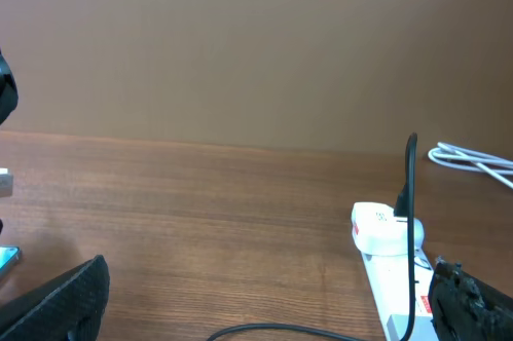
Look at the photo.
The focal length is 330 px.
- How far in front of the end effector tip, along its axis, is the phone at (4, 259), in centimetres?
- around 18.2 centimetres
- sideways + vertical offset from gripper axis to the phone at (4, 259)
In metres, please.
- 0.265 metres left; 0.159 metres down
